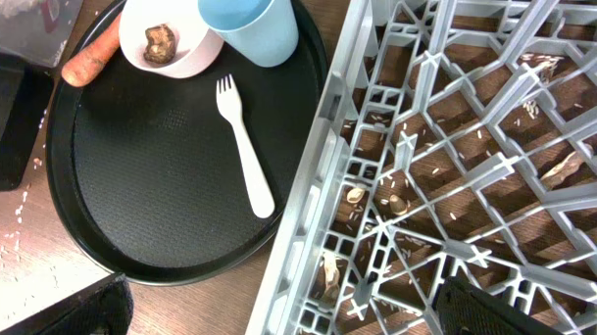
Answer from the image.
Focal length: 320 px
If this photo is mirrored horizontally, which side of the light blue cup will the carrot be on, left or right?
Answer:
right
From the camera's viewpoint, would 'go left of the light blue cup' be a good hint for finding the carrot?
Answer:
yes
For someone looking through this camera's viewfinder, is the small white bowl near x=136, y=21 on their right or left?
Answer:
left
